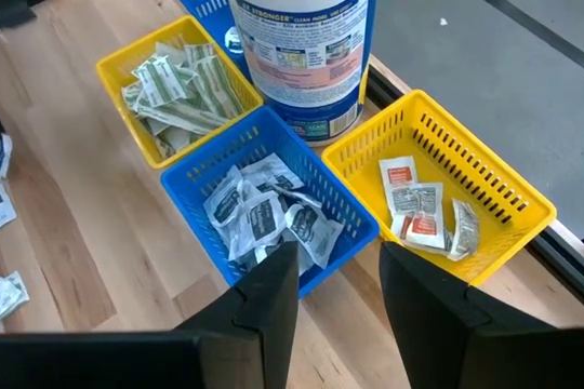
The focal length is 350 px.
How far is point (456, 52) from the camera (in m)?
1.519
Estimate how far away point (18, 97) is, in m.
0.410
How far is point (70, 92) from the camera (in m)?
0.410
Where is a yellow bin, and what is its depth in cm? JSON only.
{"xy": [185, 32], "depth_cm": 37.2}
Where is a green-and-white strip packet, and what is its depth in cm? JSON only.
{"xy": [221, 96], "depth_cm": 35.0}
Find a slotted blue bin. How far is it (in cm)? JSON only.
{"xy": [262, 135], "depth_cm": 32.7}
